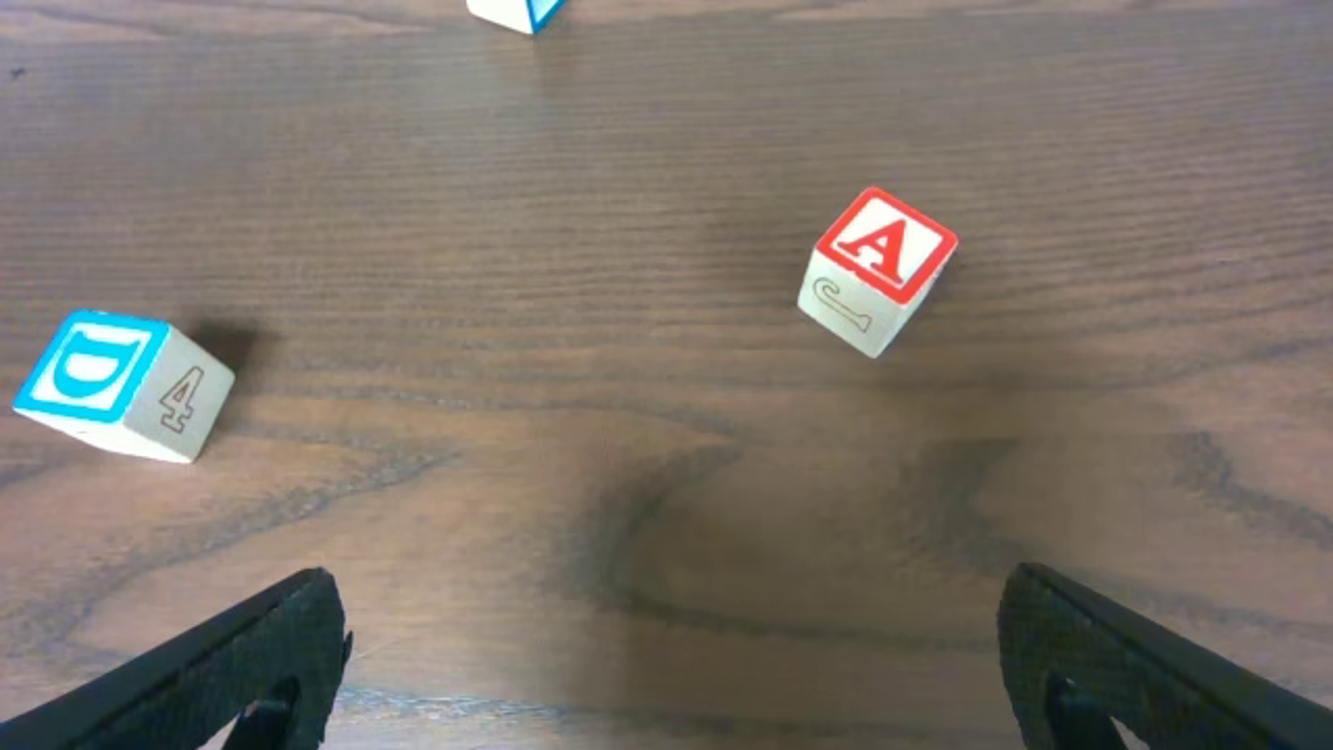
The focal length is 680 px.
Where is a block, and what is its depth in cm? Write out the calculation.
Location: (128, 386)
Endpoints: (100, 446), (154, 322)
Size in the image = √((154 - 100)² + (446 - 322)²) = 135 px
True size ≈ 3.6 cm
Distance = focal length × true size / size in the image = 680 × 3.6 / 135 = 18.1 cm
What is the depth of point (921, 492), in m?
0.18
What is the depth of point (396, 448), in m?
0.19
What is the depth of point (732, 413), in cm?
19.4
